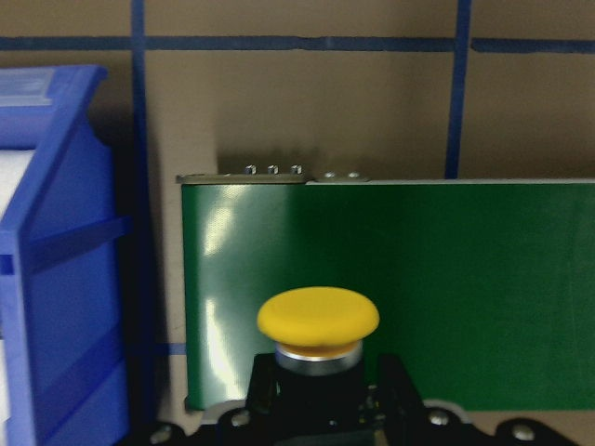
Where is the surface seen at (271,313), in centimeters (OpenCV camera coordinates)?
(-1.0, 3.1, 15.2)

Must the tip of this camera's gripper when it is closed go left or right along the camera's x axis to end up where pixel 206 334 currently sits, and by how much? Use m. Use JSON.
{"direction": "left", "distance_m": 0.073}

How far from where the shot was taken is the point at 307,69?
12.62 inches

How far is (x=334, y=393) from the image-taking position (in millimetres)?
128

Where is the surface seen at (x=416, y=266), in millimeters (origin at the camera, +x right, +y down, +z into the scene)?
(74, 26, 273)

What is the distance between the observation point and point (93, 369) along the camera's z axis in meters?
0.30

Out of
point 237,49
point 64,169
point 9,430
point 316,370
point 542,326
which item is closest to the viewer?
point 316,370

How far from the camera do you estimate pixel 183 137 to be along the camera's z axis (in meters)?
0.33

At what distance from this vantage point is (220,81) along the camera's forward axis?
32.2cm

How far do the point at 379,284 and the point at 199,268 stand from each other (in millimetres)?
115

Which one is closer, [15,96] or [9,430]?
[9,430]

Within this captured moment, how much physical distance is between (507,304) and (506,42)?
0.19m

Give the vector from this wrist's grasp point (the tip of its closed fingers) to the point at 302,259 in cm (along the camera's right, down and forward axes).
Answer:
(-1.1, -3.5, 11.2)

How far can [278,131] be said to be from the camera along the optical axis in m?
0.33

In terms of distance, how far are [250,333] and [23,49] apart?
0.27m

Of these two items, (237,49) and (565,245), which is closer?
(565,245)

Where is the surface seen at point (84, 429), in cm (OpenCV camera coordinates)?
(-14.3, 13.6, 28.4)

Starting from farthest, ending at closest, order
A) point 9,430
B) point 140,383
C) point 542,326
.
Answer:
point 140,383
point 542,326
point 9,430

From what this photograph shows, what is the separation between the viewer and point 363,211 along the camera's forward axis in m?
0.27

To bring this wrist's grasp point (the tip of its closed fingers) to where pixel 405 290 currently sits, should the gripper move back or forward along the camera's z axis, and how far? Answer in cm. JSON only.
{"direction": "forward", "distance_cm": 11.5}

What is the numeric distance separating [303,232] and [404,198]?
6.6 cm

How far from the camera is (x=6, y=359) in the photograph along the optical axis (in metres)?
0.21

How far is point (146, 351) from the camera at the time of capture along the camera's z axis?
1.168 feet

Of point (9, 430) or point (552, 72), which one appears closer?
point (9, 430)

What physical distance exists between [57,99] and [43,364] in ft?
0.51

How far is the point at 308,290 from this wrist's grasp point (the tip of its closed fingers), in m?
0.03
